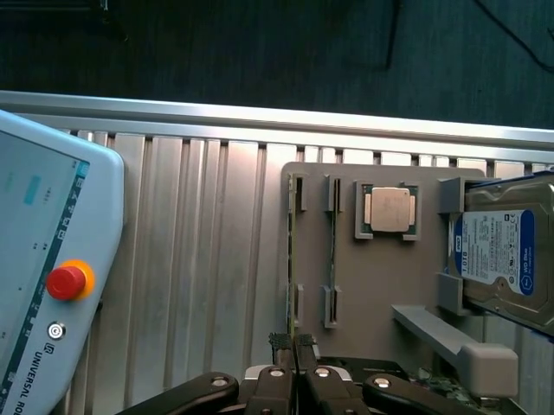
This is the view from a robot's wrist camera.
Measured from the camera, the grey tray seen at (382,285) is 0.342 m away.
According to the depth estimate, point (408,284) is 0.343 m from the camera.
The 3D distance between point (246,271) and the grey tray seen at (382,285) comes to 0.138 m.
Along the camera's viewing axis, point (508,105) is 1.233 m out.
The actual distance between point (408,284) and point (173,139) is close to 0.283 m.
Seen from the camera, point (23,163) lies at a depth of 0.320 m.
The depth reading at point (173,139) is 0.356 m.
